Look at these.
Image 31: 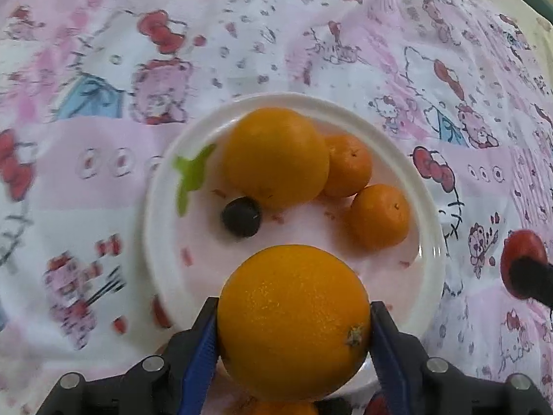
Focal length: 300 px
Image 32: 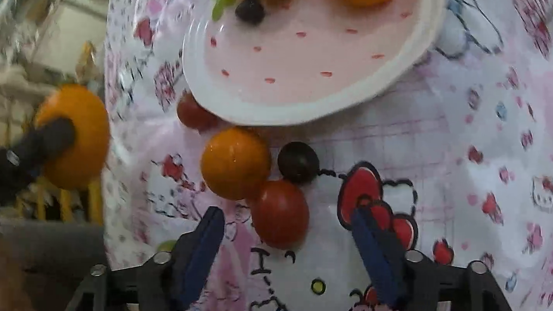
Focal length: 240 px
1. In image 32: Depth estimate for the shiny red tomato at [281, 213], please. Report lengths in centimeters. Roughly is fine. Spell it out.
Twelve centimetres.
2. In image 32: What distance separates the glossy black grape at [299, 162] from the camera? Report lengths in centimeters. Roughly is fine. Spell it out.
Thirteen centimetres.
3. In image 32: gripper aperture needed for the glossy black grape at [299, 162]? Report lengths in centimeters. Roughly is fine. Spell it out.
Two centimetres.
